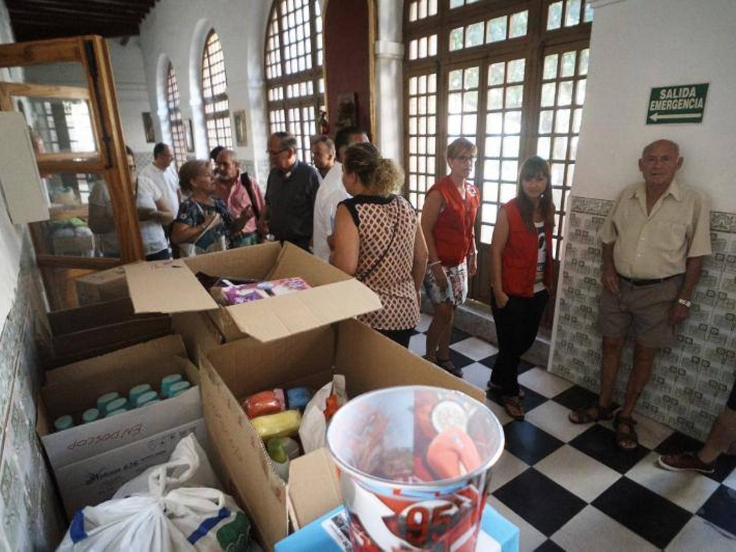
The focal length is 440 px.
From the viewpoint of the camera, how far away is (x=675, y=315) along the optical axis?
199cm

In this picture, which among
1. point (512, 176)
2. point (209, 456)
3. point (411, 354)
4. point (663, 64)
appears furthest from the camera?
point (512, 176)

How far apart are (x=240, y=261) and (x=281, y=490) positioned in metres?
1.19

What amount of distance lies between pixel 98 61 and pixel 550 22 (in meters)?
2.46

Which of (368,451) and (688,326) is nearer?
(368,451)

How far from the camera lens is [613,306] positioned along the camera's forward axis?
2193 mm

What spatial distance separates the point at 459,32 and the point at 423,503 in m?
3.46

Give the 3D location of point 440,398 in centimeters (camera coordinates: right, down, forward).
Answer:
(11, 19, 66)

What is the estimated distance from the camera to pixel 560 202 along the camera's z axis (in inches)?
111

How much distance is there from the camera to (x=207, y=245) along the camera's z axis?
2.62 metres

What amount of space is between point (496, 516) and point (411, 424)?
22 cm

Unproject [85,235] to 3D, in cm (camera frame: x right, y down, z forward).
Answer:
(-165, -23, 261)

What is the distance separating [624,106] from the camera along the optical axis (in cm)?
215

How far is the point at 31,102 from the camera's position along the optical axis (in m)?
2.44

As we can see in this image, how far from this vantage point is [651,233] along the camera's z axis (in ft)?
6.50

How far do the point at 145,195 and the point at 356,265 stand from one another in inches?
98.5

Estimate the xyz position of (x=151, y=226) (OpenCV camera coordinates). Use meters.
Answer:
(-1.62, -0.37, 3.33)

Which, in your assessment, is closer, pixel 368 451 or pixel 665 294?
pixel 368 451

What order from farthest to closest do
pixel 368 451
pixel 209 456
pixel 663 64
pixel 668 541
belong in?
pixel 663 64 → pixel 668 541 → pixel 209 456 → pixel 368 451

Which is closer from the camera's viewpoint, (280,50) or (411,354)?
(411,354)

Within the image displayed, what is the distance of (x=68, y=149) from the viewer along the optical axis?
2.30 meters

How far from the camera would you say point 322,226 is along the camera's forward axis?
2.67m

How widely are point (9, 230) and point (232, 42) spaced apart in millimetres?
5607
